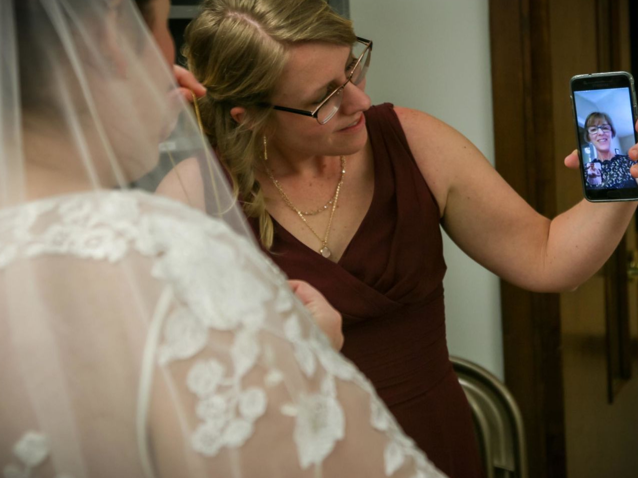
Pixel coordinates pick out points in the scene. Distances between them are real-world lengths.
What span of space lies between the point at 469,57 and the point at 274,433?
164 centimetres

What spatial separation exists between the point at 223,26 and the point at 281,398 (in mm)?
911

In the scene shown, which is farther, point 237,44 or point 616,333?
point 616,333

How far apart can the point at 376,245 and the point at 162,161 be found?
64 cm

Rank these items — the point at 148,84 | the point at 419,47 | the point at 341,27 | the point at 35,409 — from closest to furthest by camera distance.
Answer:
the point at 35,409 → the point at 148,84 → the point at 341,27 → the point at 419,47

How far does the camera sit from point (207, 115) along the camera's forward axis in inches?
57.8

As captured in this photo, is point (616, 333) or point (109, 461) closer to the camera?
point (109, 461)

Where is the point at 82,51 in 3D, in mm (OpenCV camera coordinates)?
(-202, -160, 666)

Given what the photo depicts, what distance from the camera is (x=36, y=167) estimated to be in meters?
0.65

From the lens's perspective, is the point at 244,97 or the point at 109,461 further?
the point at 244,97

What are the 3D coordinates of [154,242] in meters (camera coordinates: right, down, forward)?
(-0.13, 0.00, 0.60)

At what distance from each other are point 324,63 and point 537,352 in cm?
109

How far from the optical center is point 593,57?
7.04 ft

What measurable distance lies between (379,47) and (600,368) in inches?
43.3

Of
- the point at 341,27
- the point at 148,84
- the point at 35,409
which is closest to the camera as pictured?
the point at 35,409

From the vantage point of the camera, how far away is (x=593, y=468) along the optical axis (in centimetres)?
215

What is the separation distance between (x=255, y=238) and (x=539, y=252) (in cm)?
51

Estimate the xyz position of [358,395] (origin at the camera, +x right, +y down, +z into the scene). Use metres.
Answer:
(0.03, 0.13, 0.66)

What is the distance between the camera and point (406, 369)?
4.61 feet

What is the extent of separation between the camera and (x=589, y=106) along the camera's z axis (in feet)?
3.85

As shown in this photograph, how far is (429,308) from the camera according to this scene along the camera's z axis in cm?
145

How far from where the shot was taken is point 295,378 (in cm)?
62

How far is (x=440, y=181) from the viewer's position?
1450 mm
